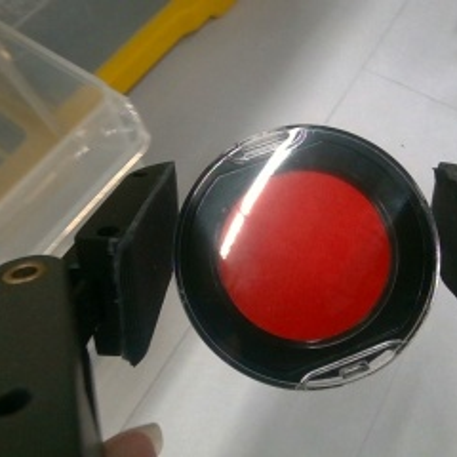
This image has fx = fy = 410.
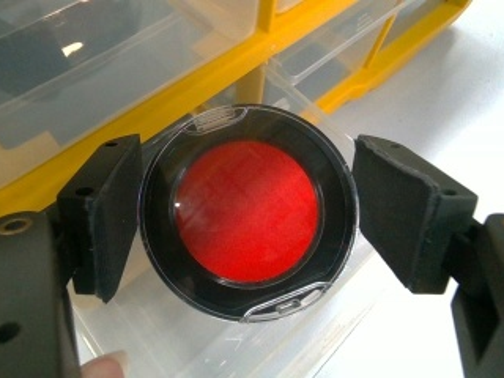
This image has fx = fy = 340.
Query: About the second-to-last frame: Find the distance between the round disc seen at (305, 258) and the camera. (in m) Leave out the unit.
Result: 0.089
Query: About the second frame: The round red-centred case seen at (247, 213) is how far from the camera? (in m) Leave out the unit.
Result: 0.089
